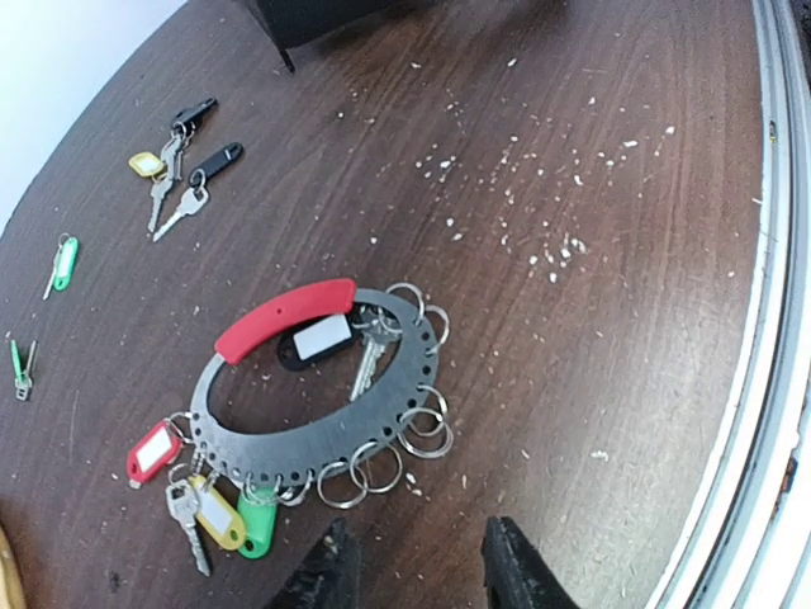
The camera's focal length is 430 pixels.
Q1. Stitching this image onto the left end of a panorama, would the small yellow-tagged key at pixel (221, 520) sit nearer the stitch line than the far edge?
A1. no

Q2. If this scene were split into depth-ordered layers for compositing, would the layer for the small yellow-tagged key at pixel (221, 520) sit below the layer for the yellow tag at pixel (147, 165)?
A2. no

Q3. Would it be incorrect to say the small yellow-tagged key at pixel (221, 520) sits farther from the lens than the yellow tag at pixel (147, 165)?
A3. yes

